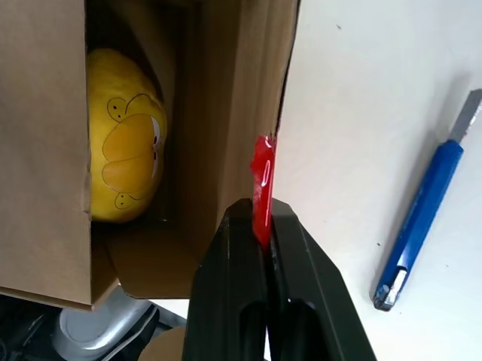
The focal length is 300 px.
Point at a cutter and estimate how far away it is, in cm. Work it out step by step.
Location: (424, 218)
Opposite edges: (379, 309), (476, 88)
Size in pixels = √((476 - 379)² + (309 - 88)²) = 241 px
Physical size ≈ 15.6 cm
Depth = focal length · physical size / size in pixels = 300 · 15.6 / 241 = 19.4 cm
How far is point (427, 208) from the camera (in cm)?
18.9
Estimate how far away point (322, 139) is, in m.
0.193
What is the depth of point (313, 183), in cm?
20.0
